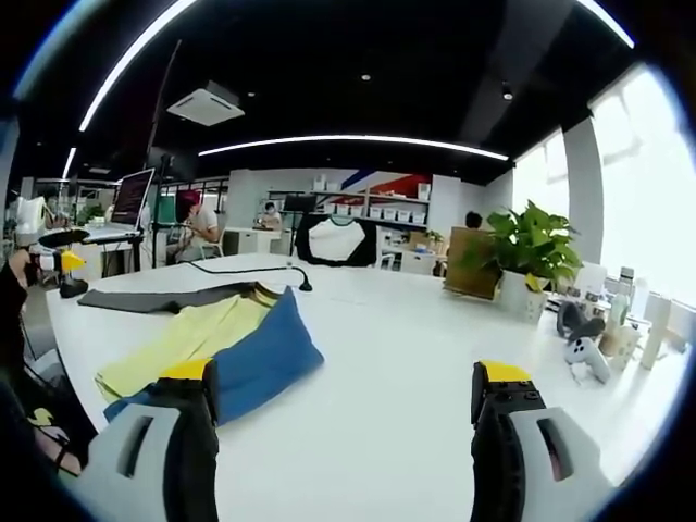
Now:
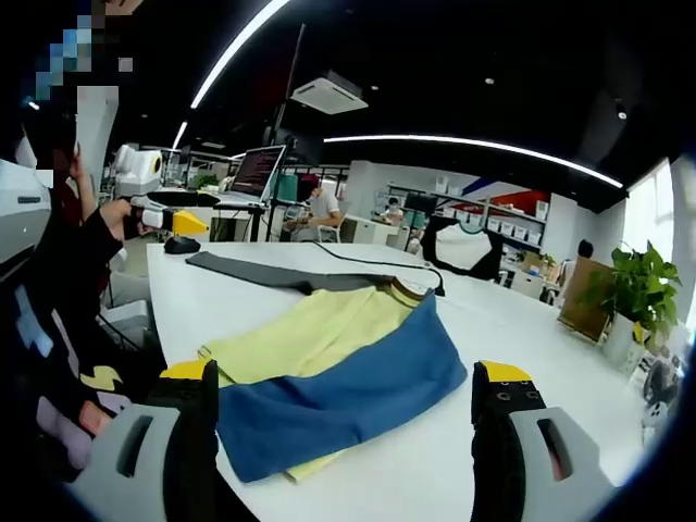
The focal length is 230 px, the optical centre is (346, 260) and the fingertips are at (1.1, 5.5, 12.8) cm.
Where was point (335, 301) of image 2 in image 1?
[200, 315]
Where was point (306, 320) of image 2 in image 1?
[175, 336]
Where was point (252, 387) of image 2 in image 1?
[132, 398]
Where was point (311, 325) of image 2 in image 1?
[179, 340]
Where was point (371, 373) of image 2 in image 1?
[230, 371]
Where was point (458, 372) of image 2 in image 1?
[312, 356]
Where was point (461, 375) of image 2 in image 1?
[316, 359]
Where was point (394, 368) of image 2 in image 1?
[249, 363]
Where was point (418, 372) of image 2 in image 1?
[271, 363]
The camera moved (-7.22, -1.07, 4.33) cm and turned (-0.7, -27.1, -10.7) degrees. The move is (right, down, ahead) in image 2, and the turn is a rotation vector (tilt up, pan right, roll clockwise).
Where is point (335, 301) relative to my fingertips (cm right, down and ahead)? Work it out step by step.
Match in image 1: (200, 315)
Lens distortion: too large to triangulate
Depth by eye ≈ 39.2 cm
Right of the camera ≈ -1.8 cm
Down from the camera ≈ 7.2 cm
From the fingertips = (right, down, depth) − fingertips = (-1.8, 7.2, 39.2) − (1.1, 5.5, 12.8) = (-2.9, 1.7, 26.4) cm
Between the fingers? no
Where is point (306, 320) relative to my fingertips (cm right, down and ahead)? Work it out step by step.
Match in image 1: (175, 336)
Lens distortion: too large to triangulate
Depth by eye ≈ 31.5 cm
Right of the camera ≈ -5.7 cm
Down from the camera ≈ 8.6 cm
From the fingertips = (right, down, depth) − fingertips = (-5.7, 8.6, 31.5) − (1.1, 5.5, 12.8) = (-6.8, 3.1, 18.7) cm
Between the fingers? no
